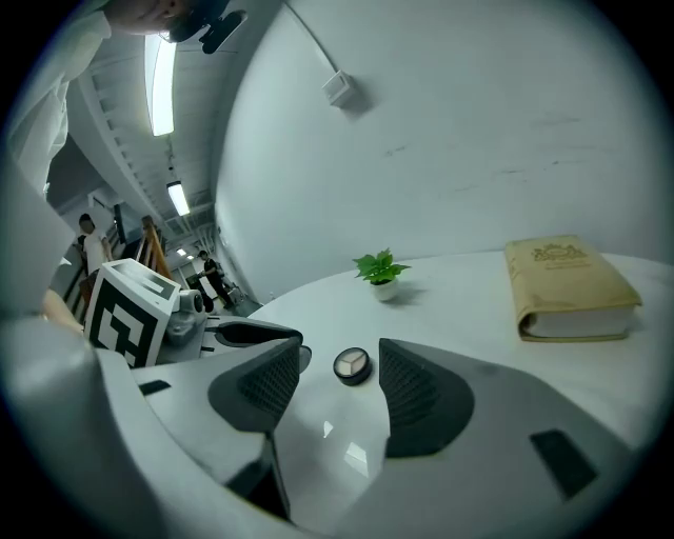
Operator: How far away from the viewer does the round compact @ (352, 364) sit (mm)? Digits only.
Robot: 184
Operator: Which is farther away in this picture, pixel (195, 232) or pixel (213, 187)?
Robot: pixel (195, 232)
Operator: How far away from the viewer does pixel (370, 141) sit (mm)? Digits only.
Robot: 408
